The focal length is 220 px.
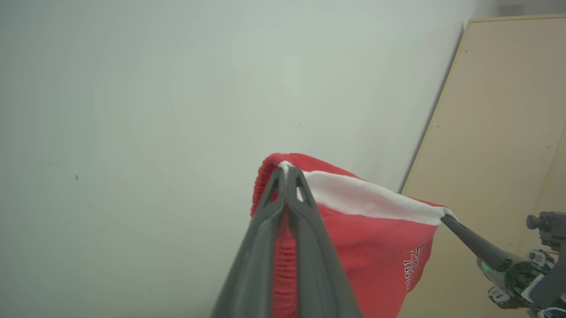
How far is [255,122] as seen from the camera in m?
0.583

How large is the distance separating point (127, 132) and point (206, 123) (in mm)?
157

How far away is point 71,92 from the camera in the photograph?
0.336 metres

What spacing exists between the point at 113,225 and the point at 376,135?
892 mm

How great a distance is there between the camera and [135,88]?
1.289 ft

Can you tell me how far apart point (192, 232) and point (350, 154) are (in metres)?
0.625

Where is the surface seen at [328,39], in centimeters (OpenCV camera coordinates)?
(14.3, -41.2, 67.1)

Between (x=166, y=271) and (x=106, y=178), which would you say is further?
(x=166, y=271)

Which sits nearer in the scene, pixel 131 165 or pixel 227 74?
pixel 131 165

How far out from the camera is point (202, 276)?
0.584 meters

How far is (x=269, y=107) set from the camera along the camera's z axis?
1.962ft

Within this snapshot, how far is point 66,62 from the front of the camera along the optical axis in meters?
0.322

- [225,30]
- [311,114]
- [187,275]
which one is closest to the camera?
[225,30]

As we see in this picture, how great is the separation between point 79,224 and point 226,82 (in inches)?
16.20

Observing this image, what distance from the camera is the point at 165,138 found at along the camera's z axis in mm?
449

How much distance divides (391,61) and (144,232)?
3.302 feet

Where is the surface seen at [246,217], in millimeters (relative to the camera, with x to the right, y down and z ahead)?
(-112, 149, 642)

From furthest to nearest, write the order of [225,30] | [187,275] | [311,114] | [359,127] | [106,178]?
[359,127], [311,114], [187,275], [225,30], [106,178]

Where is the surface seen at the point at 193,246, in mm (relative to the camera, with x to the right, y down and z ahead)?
(-232, 202, 545)

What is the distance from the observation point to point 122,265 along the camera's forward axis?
0.445 metres

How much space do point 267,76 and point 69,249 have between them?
0.567m

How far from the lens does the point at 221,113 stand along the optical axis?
514 mm

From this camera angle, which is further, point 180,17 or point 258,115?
point 258,115
